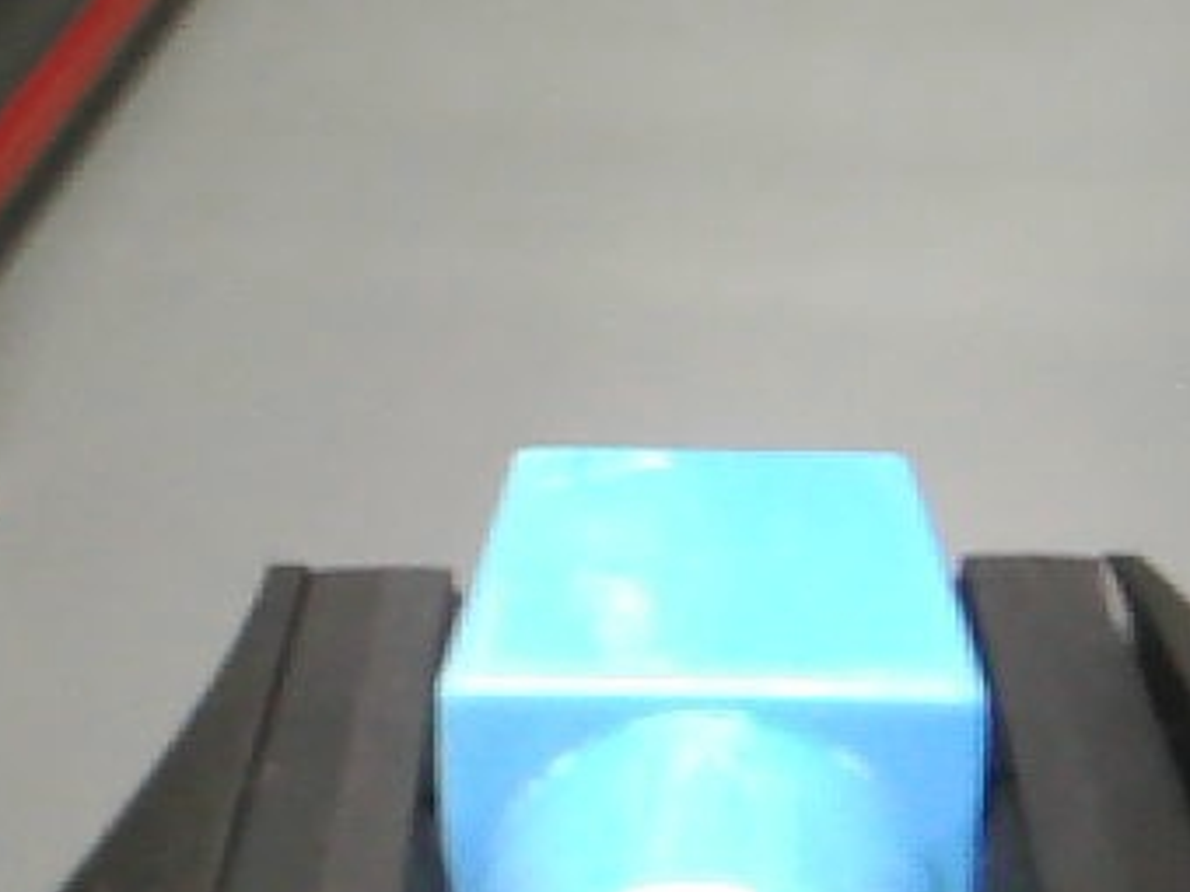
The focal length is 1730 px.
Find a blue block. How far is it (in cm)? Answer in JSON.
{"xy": [712, 697], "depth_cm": 9.5}
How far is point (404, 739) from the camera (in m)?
0.096
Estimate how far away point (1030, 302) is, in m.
1.792
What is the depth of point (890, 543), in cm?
10.9
